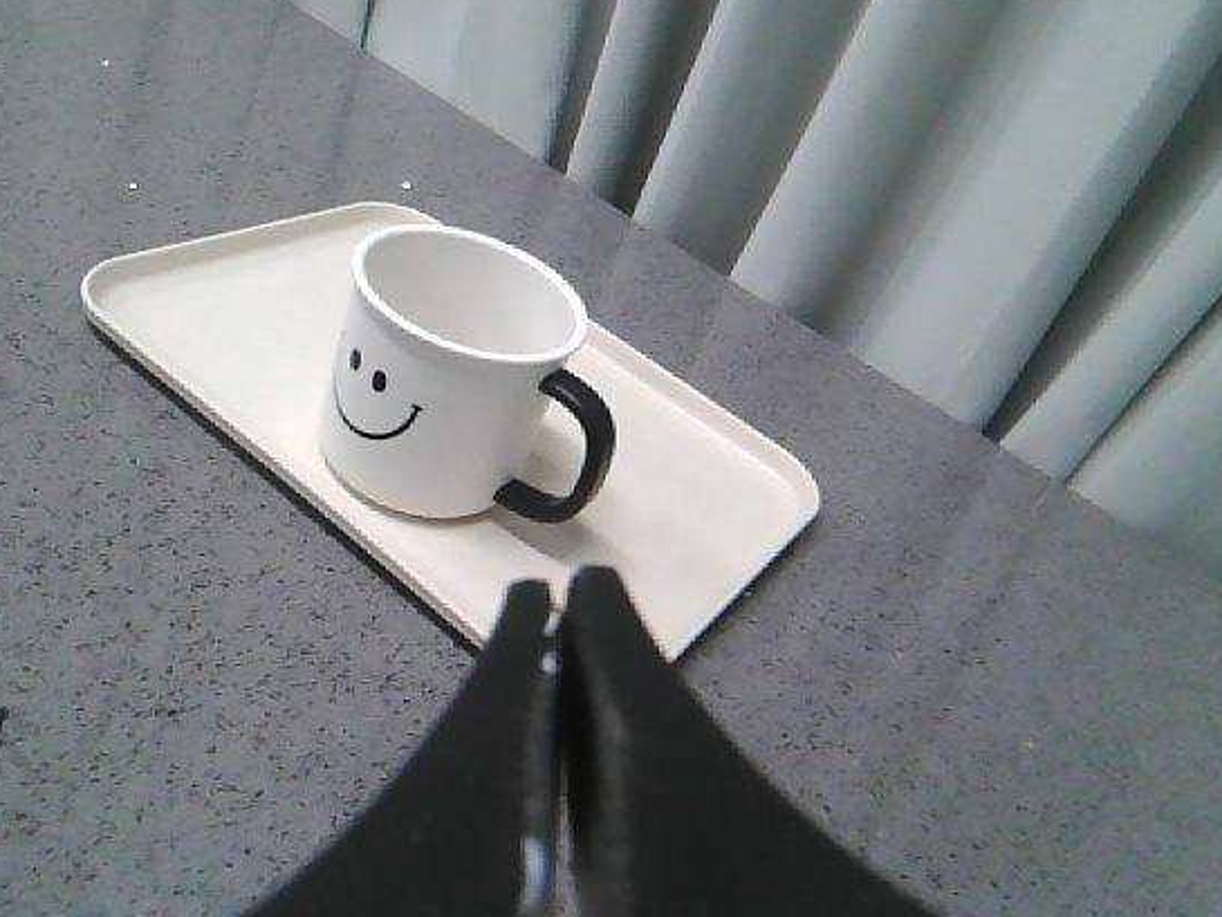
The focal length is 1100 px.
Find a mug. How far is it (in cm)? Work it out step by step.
Position in the image: (451, 454)
Opposite edges: (451, 517), (504, 242)
Size in the image = sqrt((504 - 451)^2 + (517 - 242)^2) = 280 px
True size: about 11.5 cm
Distance from the camera = focal length * true size / size in the image = 1100 * 11.5 / 280 = 45.2 cm
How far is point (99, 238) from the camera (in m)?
0.54
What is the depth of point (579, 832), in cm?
9.6
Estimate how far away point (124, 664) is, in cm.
34.4
